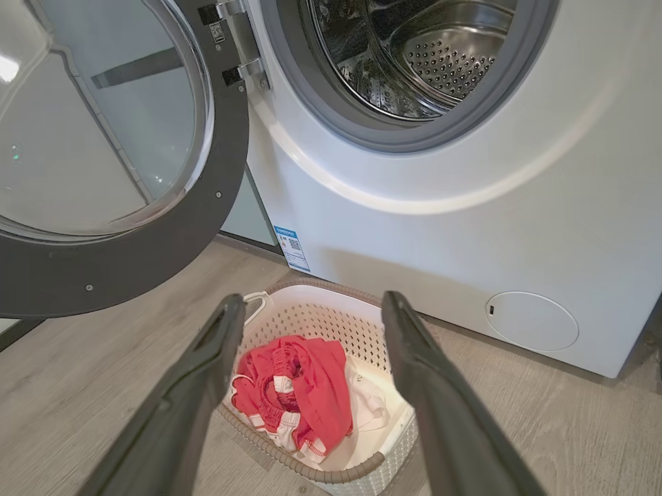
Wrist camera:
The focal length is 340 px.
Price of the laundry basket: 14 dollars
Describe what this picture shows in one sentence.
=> A two-fingered gripper is held over a laundry basket with red and white clothes in it, in front of a white front-loading washing machine with its door open.
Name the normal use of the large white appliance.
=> Washing clothes
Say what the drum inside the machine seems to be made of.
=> It seems to be made of shiny metal.
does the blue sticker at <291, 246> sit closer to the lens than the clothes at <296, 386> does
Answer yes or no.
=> no
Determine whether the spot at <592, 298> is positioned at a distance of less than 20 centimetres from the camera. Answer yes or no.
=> no
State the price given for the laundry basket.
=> The laundry basket costs 14 dollars.
